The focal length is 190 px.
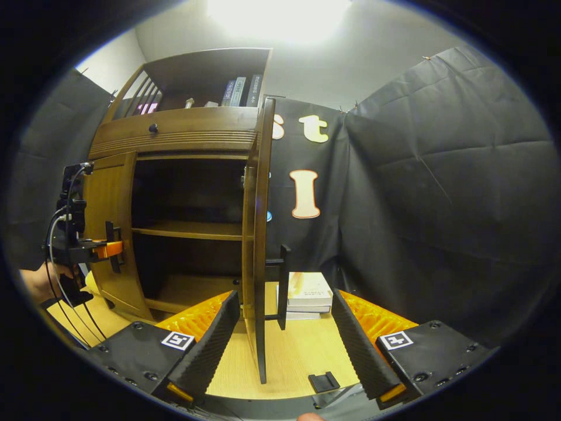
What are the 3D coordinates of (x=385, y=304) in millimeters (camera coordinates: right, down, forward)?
(490, 499, 679)

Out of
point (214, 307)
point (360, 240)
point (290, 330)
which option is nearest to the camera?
point (214, 307)

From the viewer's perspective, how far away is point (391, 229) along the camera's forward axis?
2.437 feet

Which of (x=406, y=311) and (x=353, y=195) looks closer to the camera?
(x=406, y=311)

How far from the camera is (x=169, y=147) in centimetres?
39.5

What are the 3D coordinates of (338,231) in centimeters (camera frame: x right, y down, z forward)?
(38.9, 15.7, 120.4)

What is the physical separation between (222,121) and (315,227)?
3.049 feet

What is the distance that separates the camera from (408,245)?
628 millimetres

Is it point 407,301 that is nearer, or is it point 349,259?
point 407,301

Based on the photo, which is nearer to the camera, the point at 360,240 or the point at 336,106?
the point at 360,240

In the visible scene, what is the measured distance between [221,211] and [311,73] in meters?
1.727

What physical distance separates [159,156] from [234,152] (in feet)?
0.667

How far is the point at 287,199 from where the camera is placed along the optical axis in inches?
44.31

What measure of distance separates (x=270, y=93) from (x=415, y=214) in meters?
1.445

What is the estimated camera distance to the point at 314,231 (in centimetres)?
118.1

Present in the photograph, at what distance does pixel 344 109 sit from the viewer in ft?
4.642

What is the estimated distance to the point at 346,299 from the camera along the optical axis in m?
0.117

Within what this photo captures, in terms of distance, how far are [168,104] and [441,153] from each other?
131.7 centimetres

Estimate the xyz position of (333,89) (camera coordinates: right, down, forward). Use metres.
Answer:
(0.493, -1.330, 1.401)

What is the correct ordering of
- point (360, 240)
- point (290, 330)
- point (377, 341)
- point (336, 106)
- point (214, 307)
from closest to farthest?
1. point (377, 341)
2. point (214, 307)
3. point (290, 330)
4. point (360, 240)
5. point (336, 106)

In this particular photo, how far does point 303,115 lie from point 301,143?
316 millimetres

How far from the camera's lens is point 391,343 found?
5.1 centimetres

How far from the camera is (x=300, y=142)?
118.6cm
